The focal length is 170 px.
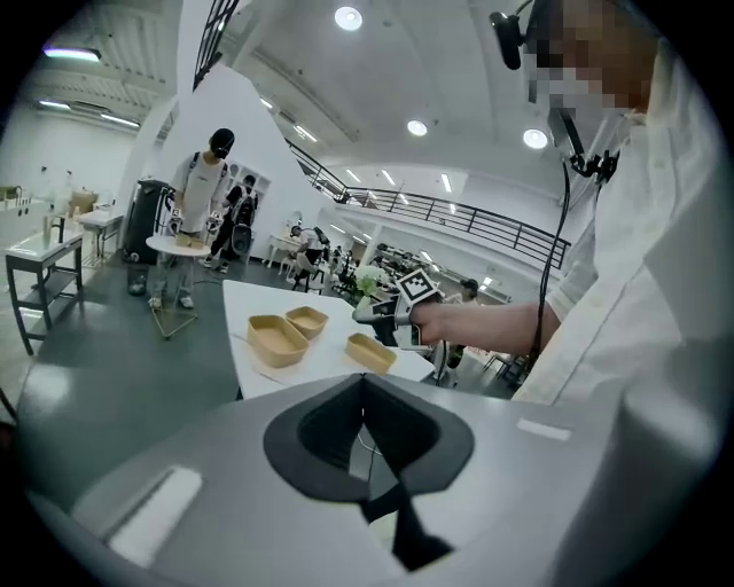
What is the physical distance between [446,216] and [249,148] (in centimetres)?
498.7

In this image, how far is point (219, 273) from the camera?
230.3 cm

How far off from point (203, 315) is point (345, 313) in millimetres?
1565

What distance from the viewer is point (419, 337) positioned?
32.0cm

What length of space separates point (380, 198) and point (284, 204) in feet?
10.43

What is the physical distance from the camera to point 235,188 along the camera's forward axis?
195.3 centimetres

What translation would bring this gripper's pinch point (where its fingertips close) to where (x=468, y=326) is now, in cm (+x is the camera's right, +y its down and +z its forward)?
(18.3, 1.2, 17.4)

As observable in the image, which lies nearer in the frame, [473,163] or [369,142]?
[473,163]

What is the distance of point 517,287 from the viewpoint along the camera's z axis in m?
3.96

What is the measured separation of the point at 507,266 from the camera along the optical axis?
3.35 m

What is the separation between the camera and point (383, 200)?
536.1 cm

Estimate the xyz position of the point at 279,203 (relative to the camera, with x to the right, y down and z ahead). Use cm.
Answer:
(-195.8, -202.9, 356.4)

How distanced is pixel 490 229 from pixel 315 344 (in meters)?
4.97

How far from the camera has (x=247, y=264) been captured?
3.28 meters

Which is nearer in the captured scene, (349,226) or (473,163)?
(473,163)

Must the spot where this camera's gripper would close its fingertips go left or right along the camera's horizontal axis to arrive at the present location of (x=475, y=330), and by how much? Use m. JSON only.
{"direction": "right", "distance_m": 0.195}

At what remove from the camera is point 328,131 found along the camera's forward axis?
468.6cm

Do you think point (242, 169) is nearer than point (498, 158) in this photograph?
Yes

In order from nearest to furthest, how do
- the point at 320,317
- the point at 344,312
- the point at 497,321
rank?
1. the point at 497,321
2. the point at 320,317
3. the point at 344,312

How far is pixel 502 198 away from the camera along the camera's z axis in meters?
3.54

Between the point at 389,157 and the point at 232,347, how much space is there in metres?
6.42

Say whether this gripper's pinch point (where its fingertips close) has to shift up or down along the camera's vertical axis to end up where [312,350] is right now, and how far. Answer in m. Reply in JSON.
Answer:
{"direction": "down", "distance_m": 0.124}

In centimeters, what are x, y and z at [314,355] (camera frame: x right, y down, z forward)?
(-13.7, 18.6, 46.2)

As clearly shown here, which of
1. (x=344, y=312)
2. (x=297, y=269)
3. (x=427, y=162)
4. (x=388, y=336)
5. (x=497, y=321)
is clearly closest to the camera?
(x=497, y=321)

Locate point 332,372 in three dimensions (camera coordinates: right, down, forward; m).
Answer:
(-0.082, 0.216, 0.427)

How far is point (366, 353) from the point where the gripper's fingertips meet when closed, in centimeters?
41.5

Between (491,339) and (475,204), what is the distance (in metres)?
5.21
